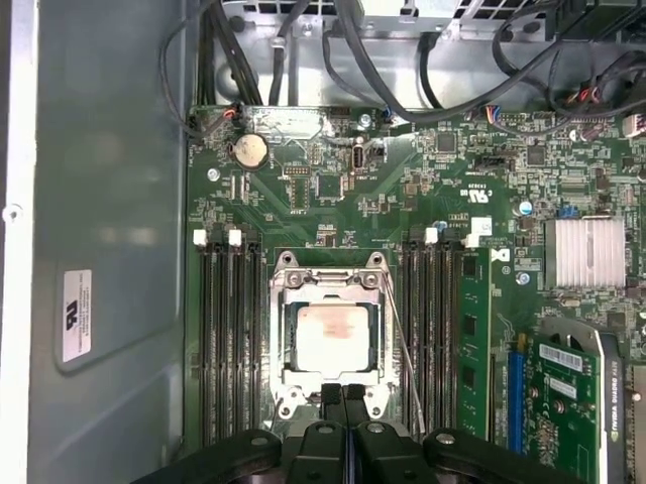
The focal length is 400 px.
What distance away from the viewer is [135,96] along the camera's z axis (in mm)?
181

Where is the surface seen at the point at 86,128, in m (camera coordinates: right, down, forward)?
(-0.082, -0.042, 0.140)

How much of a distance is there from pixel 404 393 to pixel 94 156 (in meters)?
0.209

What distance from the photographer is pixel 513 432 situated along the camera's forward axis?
0.244 meters

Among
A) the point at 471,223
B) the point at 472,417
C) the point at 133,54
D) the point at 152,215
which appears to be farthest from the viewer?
the point at 471,223

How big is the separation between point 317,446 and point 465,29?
278 mm

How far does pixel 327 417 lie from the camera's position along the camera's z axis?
130 mm

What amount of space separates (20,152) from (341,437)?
0.365ft

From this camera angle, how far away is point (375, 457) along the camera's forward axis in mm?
97

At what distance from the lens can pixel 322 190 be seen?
0.250 metres

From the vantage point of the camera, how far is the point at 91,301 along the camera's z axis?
0.146 metres

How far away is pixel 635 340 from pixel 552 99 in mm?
162

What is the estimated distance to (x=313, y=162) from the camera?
0.822ft

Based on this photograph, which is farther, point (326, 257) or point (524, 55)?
point (524, 55)

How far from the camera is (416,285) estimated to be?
0.248 m

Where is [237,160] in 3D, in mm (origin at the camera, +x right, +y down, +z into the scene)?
(-51, -52, 244)

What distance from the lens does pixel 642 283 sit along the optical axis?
0.831ft

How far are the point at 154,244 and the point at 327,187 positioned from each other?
106mm

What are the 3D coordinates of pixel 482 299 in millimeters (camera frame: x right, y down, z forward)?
(90, 30, 221)

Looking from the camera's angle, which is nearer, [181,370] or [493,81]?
[181,370]

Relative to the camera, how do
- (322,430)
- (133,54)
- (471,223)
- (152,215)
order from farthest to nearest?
(471,223)
(152,215)
(133,54)
(322,430)

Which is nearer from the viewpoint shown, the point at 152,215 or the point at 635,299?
the point at 152,215

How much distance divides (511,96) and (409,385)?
0.202 m
